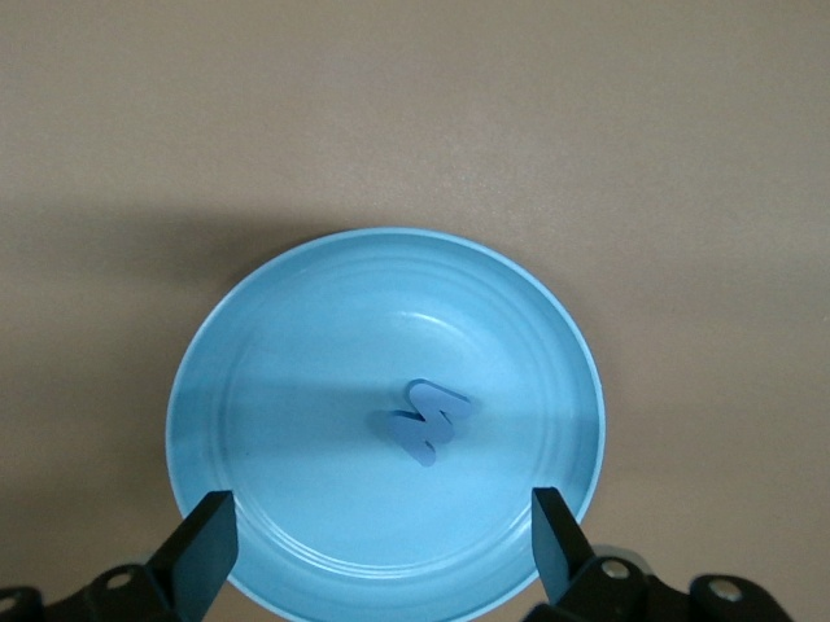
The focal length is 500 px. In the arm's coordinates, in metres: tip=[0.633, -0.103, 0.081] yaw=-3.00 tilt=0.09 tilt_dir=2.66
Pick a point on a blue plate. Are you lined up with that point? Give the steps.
Blue plate: at (365, 323)
Going straight down, the gripper lands at: (381, 410)
Offset right in the image ≈ -0.006 m
Offset up in the image ≈ 0.042 m
Image right, in the arm's axes = (cos(yaw), sin(yaw)) = (cos(-3.00), sin(-3.00)) = (-0.990, -0.141)
Image up, in the arm's axes = (-sin(yaw), cos(yaw)) = (0.141, -0.990)
Move = offset right × image right + offset up × image up = -0.006 × (-0.990, -0.141) + 0.042 × (0.141, -0.990) = (0.012, -0.041) m
Target = tip + move = (0.633, -0.103) + (0.012, -0.041) = (0.645, -0.144) m
Length of the move = √(0.012² + (-0.041)²) = 0.043 m
Lined up (within 0.02 m)? 0.043 ≥ 0.02, so no
